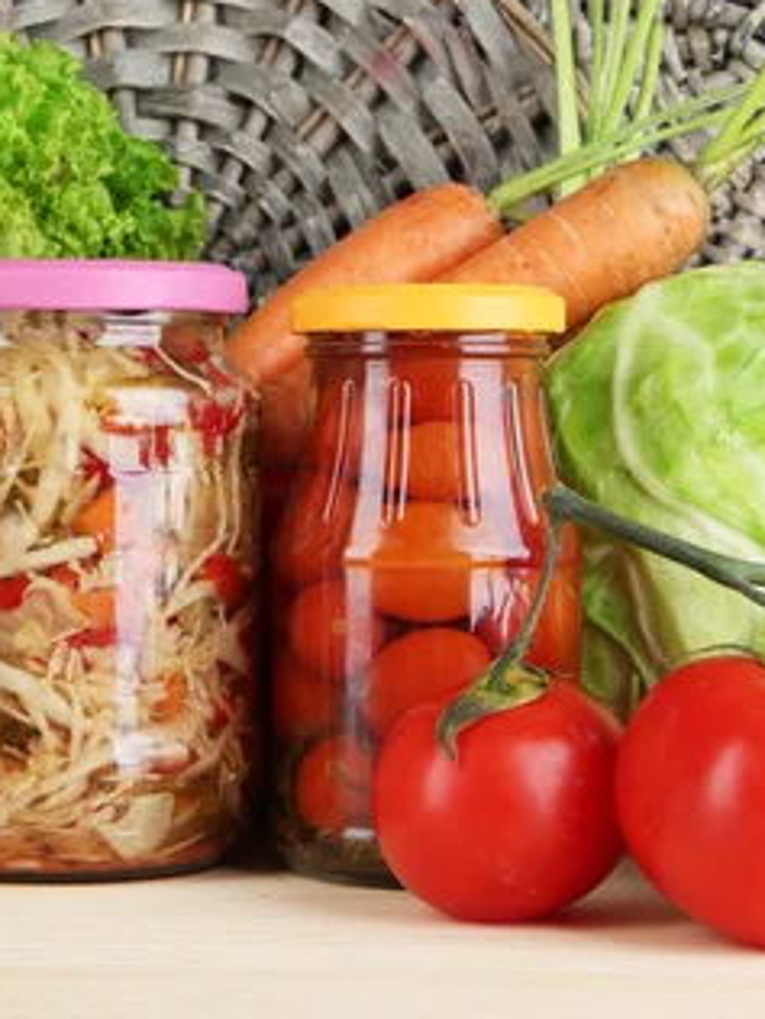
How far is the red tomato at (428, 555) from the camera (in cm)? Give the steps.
Endpoints: (422, 502), (422, 623)
Real span ≈ 2.6 cm
Apparent span = 623 − 502 = 121 px
Focal length ≈ 4270 px
Distance from the camera = focal length × real span / apparent span = 4270 × 2.6 / 121 = 91.8 cm
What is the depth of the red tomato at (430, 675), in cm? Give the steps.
Endpoints: (368, 720), (488, 648)
Real span ≈ 3.0 cm
Apparent span = √((488 − 368)² + (720 − 648)²) = 140 px
Distance from the camera = focal length × real span / apparent span = 4270 × 3.0 / 140 = 91.5 cm
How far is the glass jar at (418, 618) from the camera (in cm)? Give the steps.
Endpoints: (433, 283), (377, 882)
Real span ≈ 13.0 cm
Apparent span = √((433 − 377)² + (882 − 283)²) = 602 px
Distance from the camera = focal length × real span / apparent span = 4270 × 13.0 / 602 = 92.2 cm
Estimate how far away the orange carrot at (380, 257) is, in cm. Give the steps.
Endpoints: (228, 357), (485, 197)
Real span ≈ 7.5 cm
Apparent span = √((485 − 228)² + (357 − 197)²) = 303 px
Distance from the camera = focal length × real span / apparent span = 4270 × 7.5 / 303 = 105.7 cm
